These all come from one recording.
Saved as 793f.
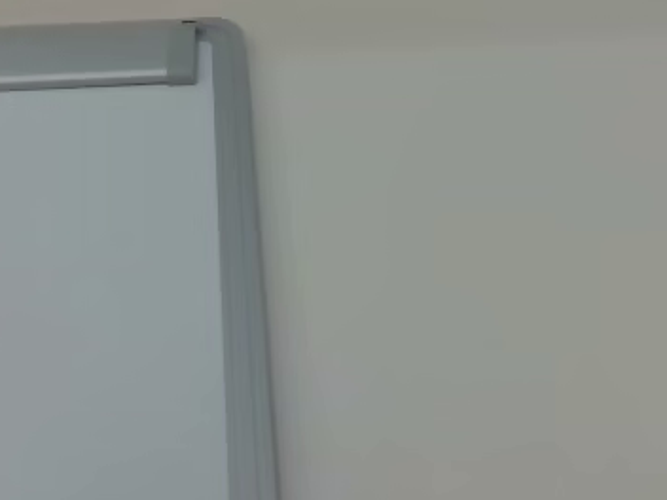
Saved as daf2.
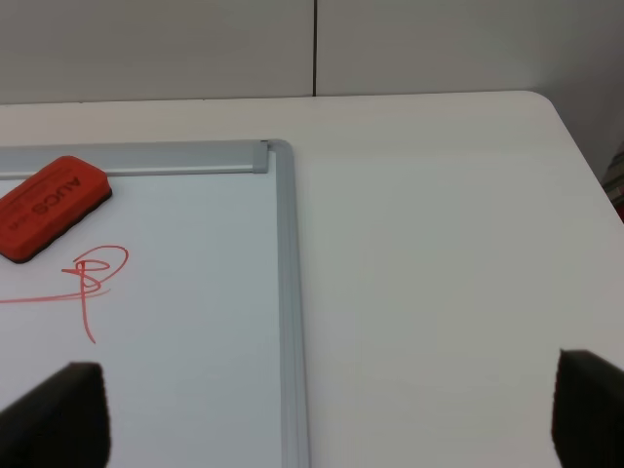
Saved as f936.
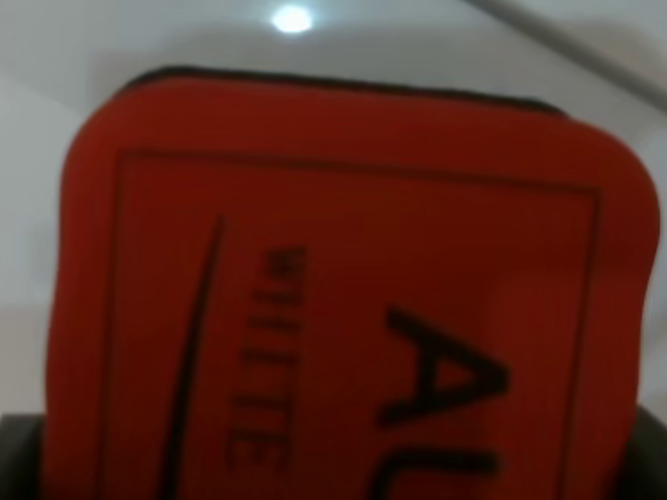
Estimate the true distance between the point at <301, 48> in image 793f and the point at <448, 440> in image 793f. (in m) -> ~0.238 m
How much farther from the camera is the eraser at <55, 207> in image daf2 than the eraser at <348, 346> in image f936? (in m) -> 0.411 m
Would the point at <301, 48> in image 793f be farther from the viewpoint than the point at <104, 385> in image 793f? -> yep
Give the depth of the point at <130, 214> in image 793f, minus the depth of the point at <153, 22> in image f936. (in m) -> 0.301 m
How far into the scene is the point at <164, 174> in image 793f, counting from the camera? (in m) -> ~0.517 m
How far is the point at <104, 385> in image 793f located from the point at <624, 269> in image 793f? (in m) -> ~0.219 m
